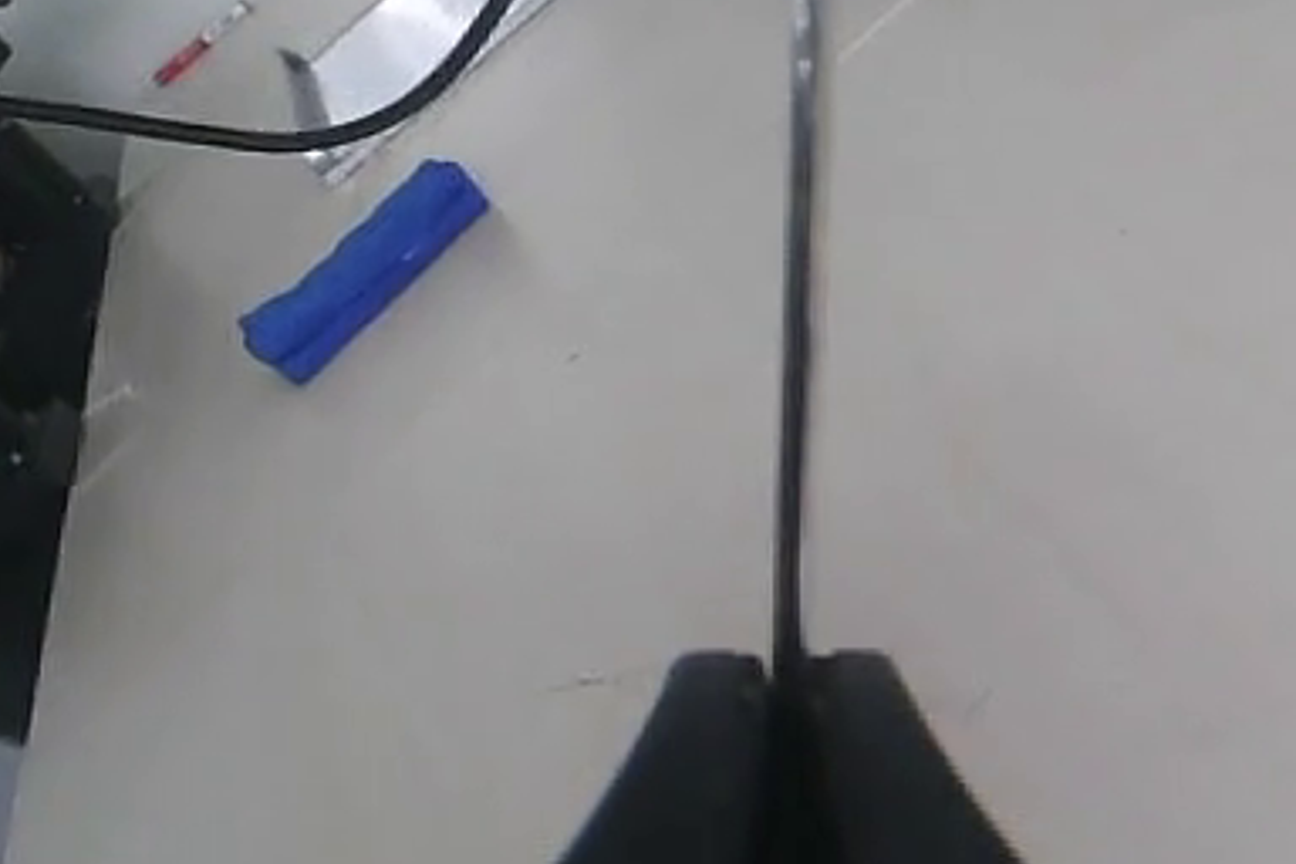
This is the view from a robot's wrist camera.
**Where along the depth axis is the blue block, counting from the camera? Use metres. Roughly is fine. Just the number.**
0.9

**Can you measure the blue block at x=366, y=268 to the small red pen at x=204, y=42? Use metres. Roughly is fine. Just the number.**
1.1

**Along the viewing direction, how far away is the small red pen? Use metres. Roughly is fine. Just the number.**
1.9

